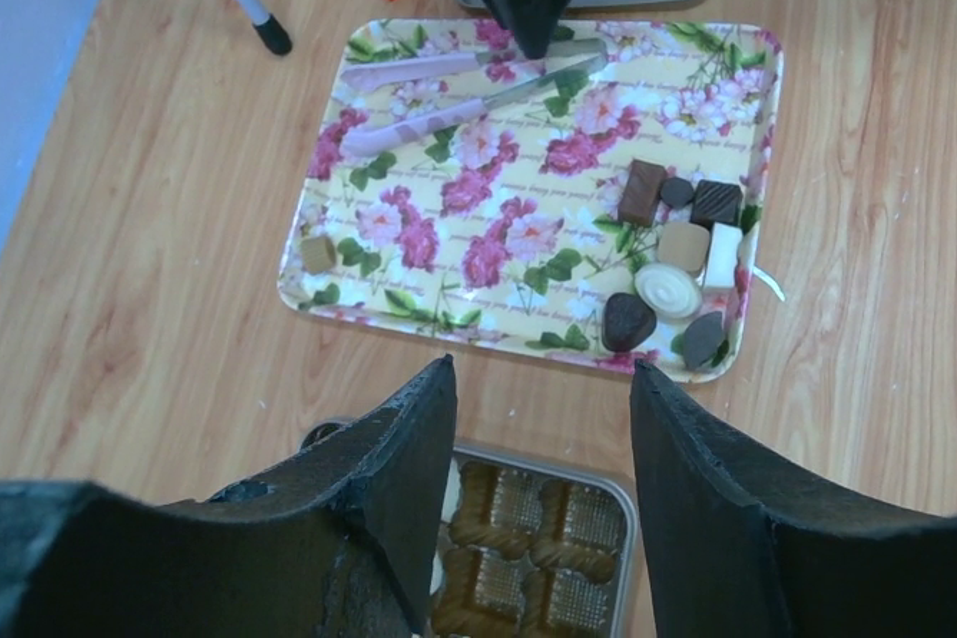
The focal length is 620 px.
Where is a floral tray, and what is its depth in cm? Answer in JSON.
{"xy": [489, 250], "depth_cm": 38.6}
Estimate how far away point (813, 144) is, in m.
0.353
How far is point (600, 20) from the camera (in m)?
0.410
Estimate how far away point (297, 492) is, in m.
0.073
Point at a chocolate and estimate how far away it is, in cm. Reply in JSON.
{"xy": [641, 197], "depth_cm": 35.6}
